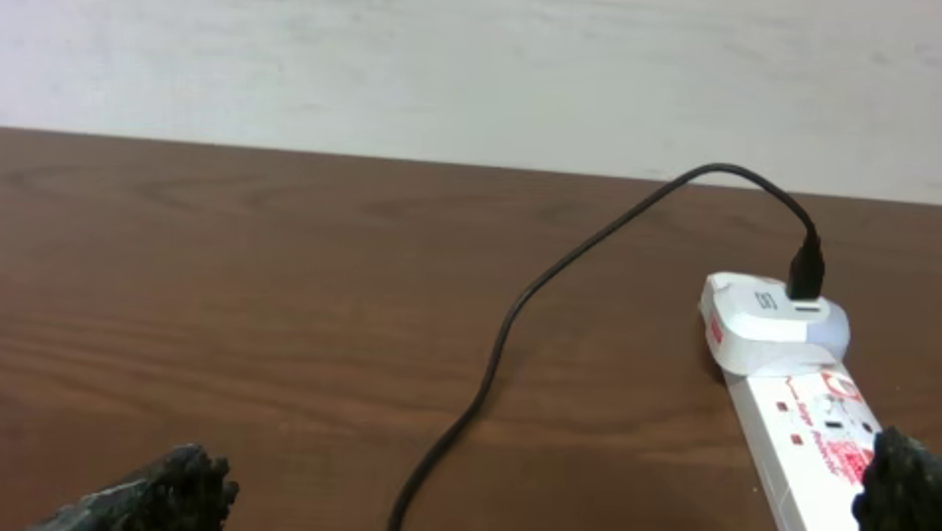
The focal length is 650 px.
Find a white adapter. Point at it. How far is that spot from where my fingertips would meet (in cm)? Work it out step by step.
Where the fingertips would meet: at (525, 504), depth ≈ 9.5 cm
White adapter: at (778, 339), depth ≈ 32.4 cm
Ahead = object depth - fingertip depth = 32.4 - 9.5 = 22.9 cm
Right of the fingertips ≈ 12.7 cm
Down from the fingertips ≈ 0.1 cm
Distance = √(ahead² + right² + down²) = √(22.9² + 12.7² + 0.1²) = 26.2 cm
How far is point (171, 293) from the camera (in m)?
0.408
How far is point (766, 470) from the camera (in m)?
0.301
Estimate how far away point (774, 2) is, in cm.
53.6
